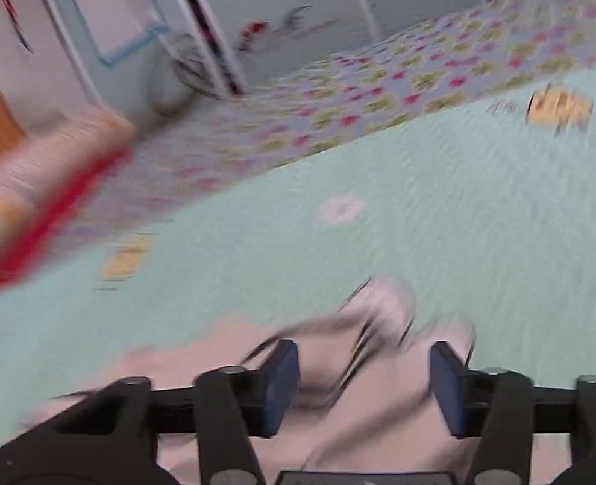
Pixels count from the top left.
Relative to the camera, the sweater near column 366, row 429 sits at a depth of 198 millimetres.
The distance from the camera to the spot at column 46, row 164 exceeds that to the spot at column 472, row 151 by 675 millimetres.
The 3D distance between the spot at column 378, row 67 and the sweater near column 366, row 429 comes to 753 millimetres.
Taking the spot at column 550, row 294 as the reference, the spot at column 566, row 134 is farther away by 125 millimetres.
